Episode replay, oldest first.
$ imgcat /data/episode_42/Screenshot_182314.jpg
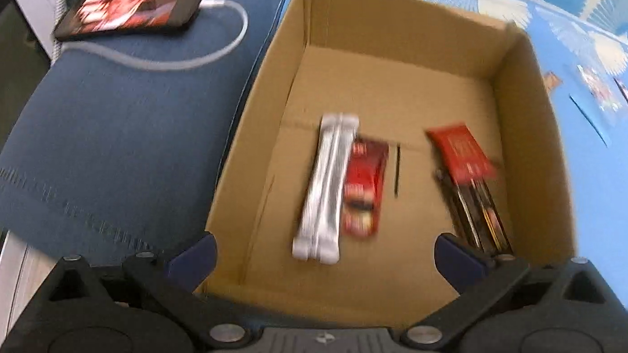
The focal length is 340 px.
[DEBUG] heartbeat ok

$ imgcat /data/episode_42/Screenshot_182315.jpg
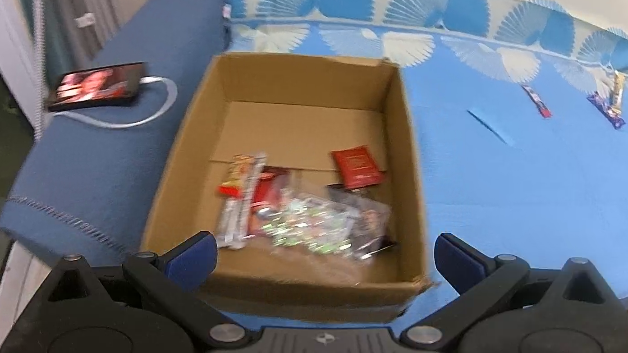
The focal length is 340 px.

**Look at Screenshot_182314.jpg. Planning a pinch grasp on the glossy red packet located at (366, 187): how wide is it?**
around 1.6 in

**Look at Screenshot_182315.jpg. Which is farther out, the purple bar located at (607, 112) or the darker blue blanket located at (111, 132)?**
the purple bar

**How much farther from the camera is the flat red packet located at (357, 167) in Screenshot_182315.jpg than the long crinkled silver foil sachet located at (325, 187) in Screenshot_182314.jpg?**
6.2 in

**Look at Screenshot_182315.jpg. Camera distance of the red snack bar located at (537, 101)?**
around 25.1 in

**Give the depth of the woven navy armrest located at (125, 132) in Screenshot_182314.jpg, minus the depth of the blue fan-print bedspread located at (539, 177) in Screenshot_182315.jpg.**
-11.6 in

